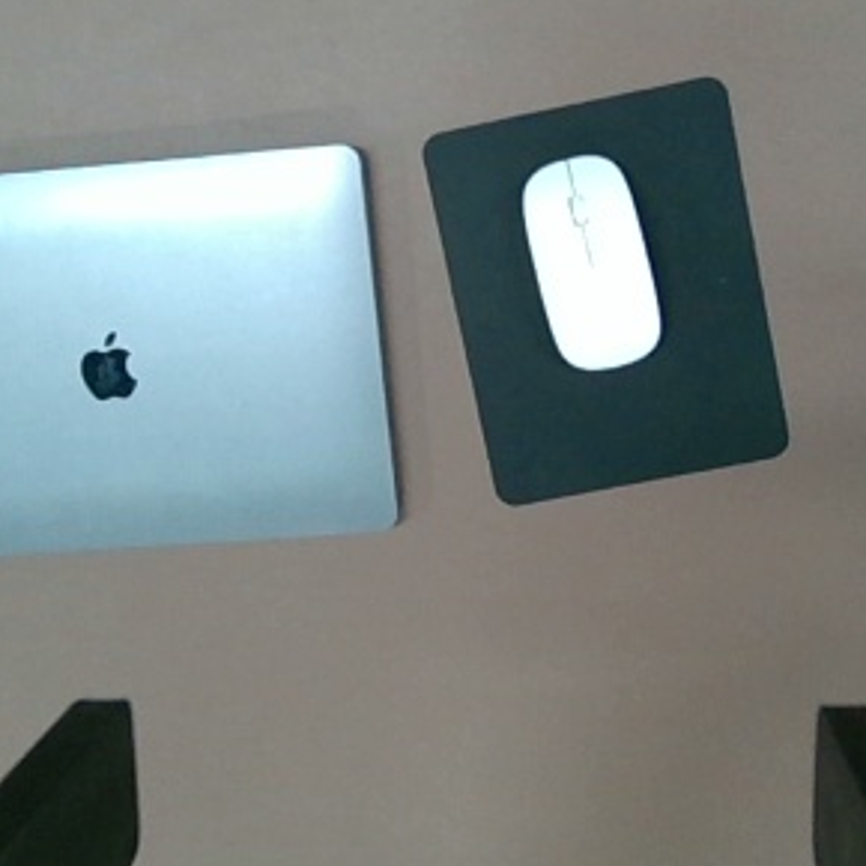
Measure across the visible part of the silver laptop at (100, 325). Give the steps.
True span ≈ 21.0 cm
Edge pixels: (87, 167), (120, 545)
Span in pixels = √((120 − 87)² + (545 − 167)²) = 379 px
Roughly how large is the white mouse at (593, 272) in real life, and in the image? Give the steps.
True span ≈ 11.1 cm
Edge pixels: (567, 158), (615, 364)
Span in pixels = √((615 − 567)² + (364 − 158)²) = 212 px
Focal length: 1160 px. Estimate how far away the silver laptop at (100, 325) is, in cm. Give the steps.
Distance = focal length × true span / span in pixels = 1160 × 21.0 / 379 = 64.3 cm
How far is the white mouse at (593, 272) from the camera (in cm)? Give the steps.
Distance = focal length × true span / span in pixels = 1160 × 11.1 / 212 = 60.7 cm
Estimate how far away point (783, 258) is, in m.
0.623
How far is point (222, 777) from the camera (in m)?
0.678
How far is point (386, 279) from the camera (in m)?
0.631
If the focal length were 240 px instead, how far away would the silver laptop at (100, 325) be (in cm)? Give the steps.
Distance = focal length × true span / span in pixels = 240 × 21.0 / 379 = 13.3 cm
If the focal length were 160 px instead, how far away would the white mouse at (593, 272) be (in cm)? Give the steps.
Distance = focal length × true span / span in pixels = 160 × 11.1 / 212 = 8.4 cm
